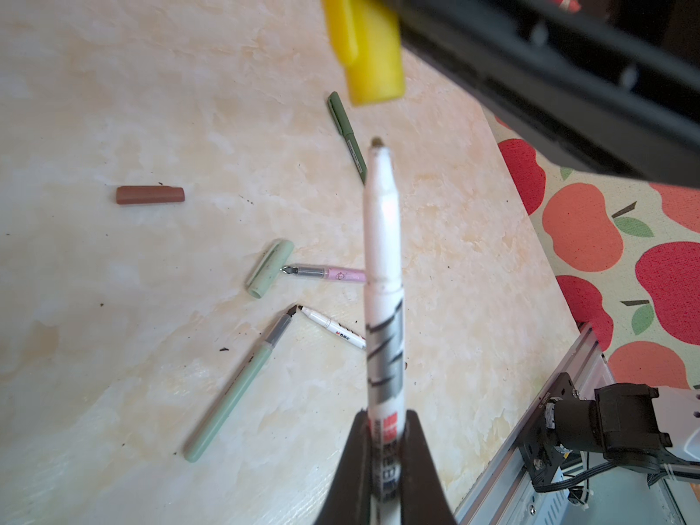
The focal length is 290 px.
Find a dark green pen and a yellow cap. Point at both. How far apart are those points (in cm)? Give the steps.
Dark green pen: at (336, 106), depth ~ 37.9 cm
Yellow cap: at (362, 24), depth ~ 4.8 cm
Difference across the image ~ 15.6 cm
Depth difference = 37.9 - 4.8 = 33.1 cm
Distance = sqrt(difference across the image**2 + depth difference**2) = sqrt(15.6**2 + 33.1**2) = 36.6 cm
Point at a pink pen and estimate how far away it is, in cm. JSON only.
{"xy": [307, 270], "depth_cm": 28.3}
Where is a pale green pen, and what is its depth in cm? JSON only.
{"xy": [216, 416], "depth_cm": 20.9}
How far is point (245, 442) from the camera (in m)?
0.218
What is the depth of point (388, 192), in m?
0.067
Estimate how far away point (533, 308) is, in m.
0.540
